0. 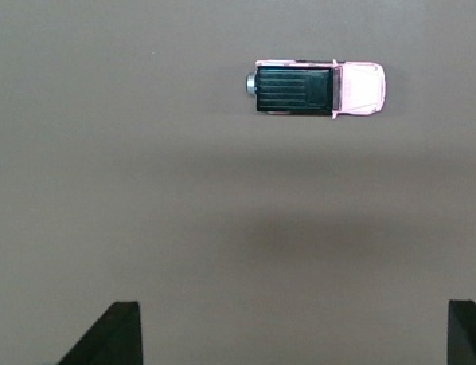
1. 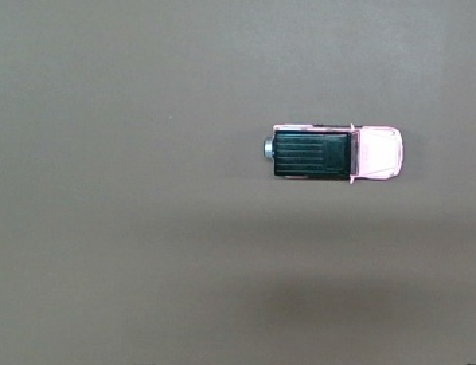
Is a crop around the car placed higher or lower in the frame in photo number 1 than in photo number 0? lower
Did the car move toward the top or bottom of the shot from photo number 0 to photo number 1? bottom
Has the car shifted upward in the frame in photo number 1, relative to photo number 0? no
